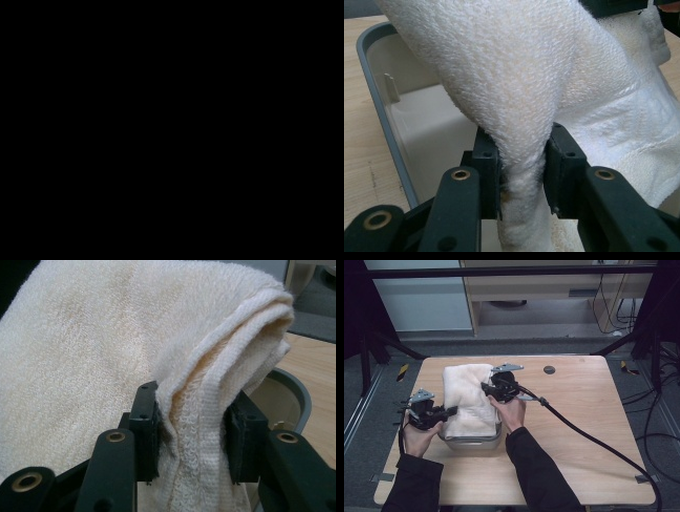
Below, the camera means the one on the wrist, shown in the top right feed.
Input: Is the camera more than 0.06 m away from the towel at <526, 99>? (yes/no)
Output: yes
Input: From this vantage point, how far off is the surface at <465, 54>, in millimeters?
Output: around 74 mm
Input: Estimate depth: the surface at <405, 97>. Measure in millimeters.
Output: around 265 mm
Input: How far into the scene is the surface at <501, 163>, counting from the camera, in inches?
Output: around 3.4 in
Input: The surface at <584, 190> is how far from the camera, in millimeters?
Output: around 71 mm
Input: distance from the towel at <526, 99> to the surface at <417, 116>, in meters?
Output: around 0.205 m
